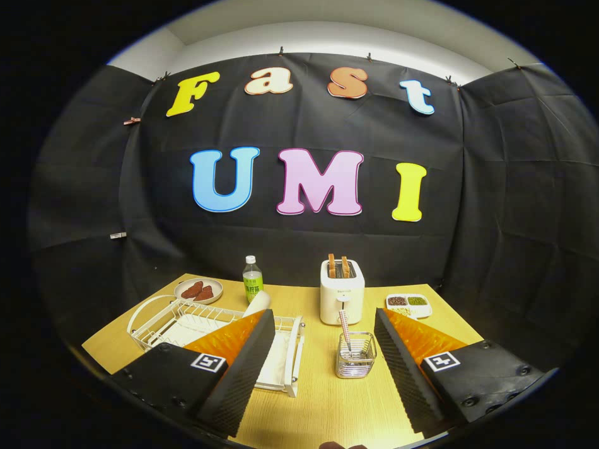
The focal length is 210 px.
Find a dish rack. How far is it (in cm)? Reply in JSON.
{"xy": [187, 318], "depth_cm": 46.3}
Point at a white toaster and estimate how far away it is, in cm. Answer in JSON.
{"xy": [341, 289], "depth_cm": 51.7}
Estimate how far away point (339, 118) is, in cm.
77.8
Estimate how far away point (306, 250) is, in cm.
86.4
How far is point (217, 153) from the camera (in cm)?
73.8
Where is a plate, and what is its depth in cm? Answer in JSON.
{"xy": [212, 283], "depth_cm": 71.9}
